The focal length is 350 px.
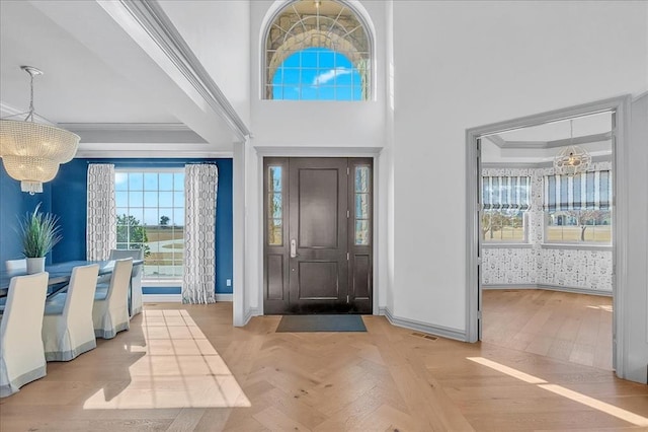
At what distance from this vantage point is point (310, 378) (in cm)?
303

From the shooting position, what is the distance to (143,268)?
6164 millimetres

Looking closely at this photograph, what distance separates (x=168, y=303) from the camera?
5.88 metres

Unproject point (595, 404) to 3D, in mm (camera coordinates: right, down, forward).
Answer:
(2025, 1399, 2605)

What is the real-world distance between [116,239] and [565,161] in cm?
728

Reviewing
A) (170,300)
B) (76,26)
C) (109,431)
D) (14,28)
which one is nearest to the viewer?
(76,26)

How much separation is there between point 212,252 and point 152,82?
371 cm

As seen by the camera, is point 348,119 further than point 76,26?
Yes

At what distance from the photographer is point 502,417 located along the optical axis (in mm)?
2430

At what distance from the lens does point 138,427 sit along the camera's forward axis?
233 centimetres

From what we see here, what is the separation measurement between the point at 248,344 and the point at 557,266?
5.98m

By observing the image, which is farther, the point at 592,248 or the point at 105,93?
the point at 592,248

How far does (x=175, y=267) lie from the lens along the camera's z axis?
6.18 metres

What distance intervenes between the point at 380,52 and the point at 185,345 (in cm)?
466

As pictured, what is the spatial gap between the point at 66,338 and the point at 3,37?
108 inches

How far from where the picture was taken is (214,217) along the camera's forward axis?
232 inches

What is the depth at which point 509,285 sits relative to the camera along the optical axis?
22.4 feet

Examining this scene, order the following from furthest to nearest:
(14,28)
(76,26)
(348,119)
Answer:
1. (348,119)
2. (14,28)
3. (76,26)

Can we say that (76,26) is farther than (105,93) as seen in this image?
No

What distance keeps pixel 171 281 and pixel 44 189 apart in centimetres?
255

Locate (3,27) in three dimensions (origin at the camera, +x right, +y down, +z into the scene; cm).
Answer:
(-257, -151, 281)

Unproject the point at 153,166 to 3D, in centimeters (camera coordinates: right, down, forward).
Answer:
(-295, -85, 605)

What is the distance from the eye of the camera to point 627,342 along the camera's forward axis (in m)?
2.99
